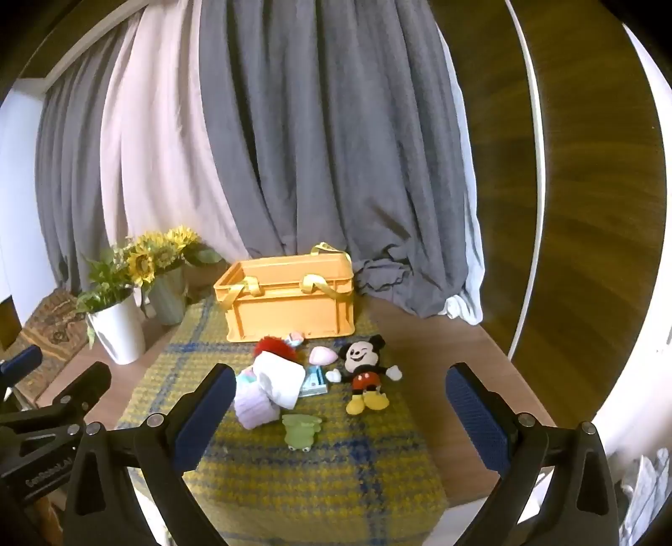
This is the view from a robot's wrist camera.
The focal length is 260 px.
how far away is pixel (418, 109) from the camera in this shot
about 461 millimeters
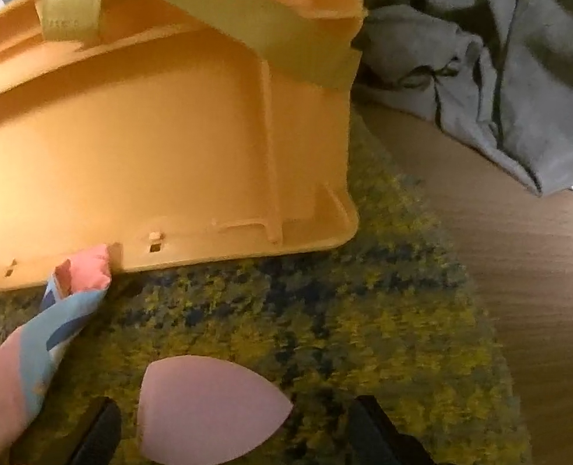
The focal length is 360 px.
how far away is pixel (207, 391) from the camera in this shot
about 94 millimeters
